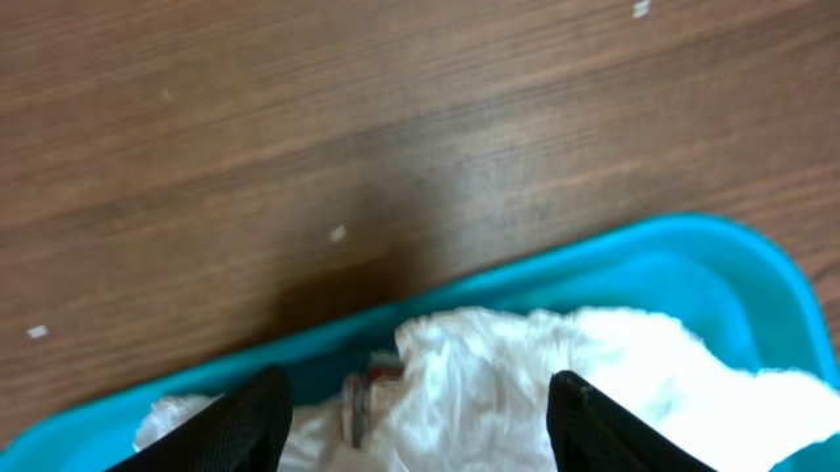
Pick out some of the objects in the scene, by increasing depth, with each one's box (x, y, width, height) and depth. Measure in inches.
- crumpled white tissue: [280, 308, 560, 164]; 4.7 in
- crumpled white tissue: [134, 395, 206, 77]; 4.9 in
- blue plastic tray: [0, 215, 840, 257]; 6.1 in

